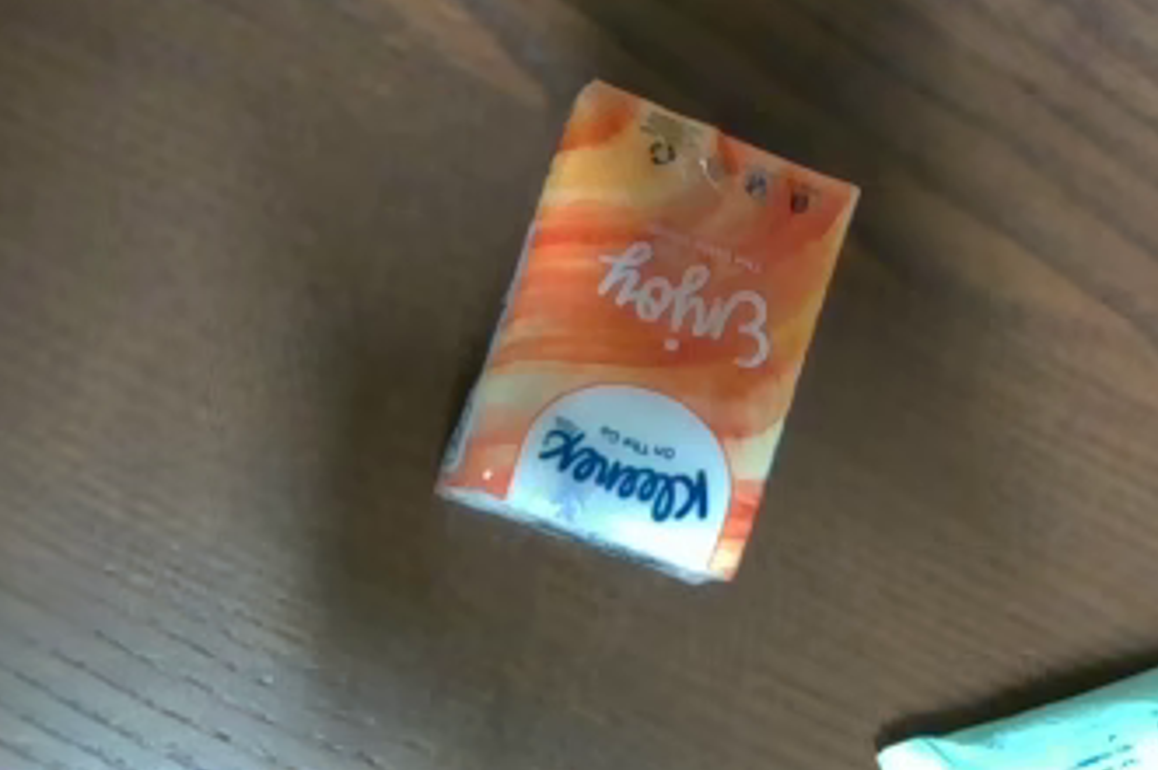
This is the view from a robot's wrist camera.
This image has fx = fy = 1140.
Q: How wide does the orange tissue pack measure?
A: 2.0in
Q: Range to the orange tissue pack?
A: 7.5in
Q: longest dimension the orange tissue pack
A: 2.9in
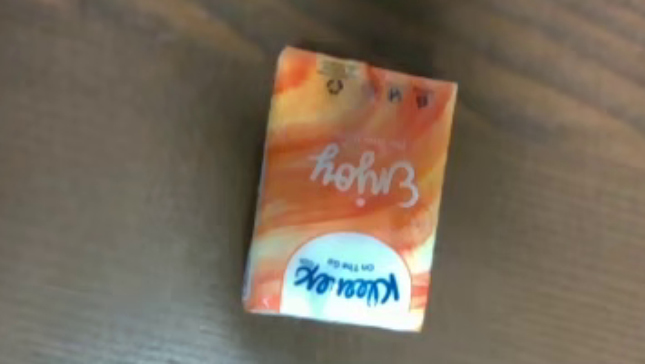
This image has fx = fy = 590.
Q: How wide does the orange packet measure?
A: 2.0in
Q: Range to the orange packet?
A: 6.6in
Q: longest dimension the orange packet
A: 2.9in
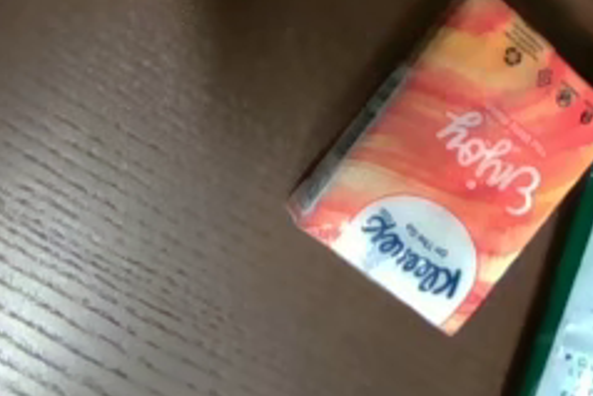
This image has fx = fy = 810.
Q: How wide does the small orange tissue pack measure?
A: 2.9in
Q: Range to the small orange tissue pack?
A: 7.9in
